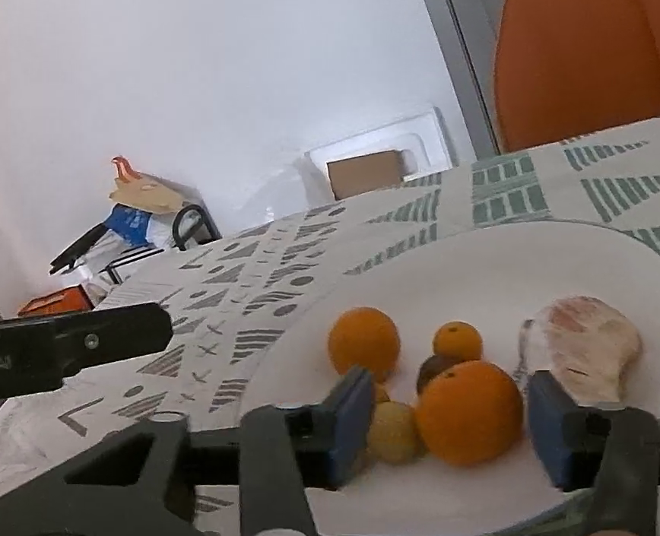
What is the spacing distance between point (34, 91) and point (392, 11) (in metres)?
1.516

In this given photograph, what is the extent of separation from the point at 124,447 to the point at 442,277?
0.246m

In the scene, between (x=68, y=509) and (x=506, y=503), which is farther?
(x=506, y=503)

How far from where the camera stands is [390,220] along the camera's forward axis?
1.588ft

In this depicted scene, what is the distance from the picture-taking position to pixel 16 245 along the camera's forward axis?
99.46 inches

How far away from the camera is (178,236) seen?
1.948 meters

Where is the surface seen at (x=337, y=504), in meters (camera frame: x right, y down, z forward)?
(0.000, 0.095, 0.216)

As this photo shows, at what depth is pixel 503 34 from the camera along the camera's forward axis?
67.3 cm

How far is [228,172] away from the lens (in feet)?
6.613

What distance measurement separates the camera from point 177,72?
6.151ft

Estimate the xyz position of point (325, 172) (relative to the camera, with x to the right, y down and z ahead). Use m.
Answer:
(-0.020, -0.318, 1.882)

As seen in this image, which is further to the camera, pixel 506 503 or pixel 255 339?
pixel 255 339

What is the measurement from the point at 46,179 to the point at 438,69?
1.725m

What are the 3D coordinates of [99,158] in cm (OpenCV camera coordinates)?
(-94.5, -42.2, 213.7)

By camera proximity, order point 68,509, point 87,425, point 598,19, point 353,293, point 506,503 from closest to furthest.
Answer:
point 68,509 < point 506,503 < point 353,293 < point 87,425 < point 598,19

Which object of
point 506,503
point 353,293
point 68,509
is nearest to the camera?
point 68,509

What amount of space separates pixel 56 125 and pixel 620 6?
214.8 centimetres

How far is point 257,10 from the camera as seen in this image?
1.693 meters

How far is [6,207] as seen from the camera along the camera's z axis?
7.959 ft

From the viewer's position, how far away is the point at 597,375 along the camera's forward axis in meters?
0.185

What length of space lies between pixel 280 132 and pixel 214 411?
1.636m

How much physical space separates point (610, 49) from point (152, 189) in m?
1.709

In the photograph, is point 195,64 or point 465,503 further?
point 195,64
